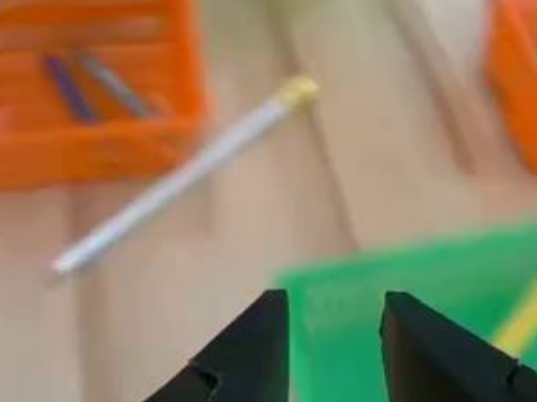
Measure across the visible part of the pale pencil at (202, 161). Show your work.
Physical size ≈ 17.2 cm
Endpoints: (53, 268), (315, 81)
Size in the image = √((315 - 53)² + (268 - 81)²) = 322 px
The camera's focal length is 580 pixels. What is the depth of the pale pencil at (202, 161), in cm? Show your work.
Distance from the camera = focal length · physical size / size in the image = 580 · 17.2 / 322 = 31.0 cm
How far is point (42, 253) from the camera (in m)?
0.279
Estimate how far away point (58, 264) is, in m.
0.273
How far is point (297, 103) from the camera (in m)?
0.332
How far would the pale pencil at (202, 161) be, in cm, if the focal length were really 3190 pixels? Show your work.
Distance from the camera = focal length · physical size / size in the image = 3190 · 17.2 / 322 = 170.4 cm
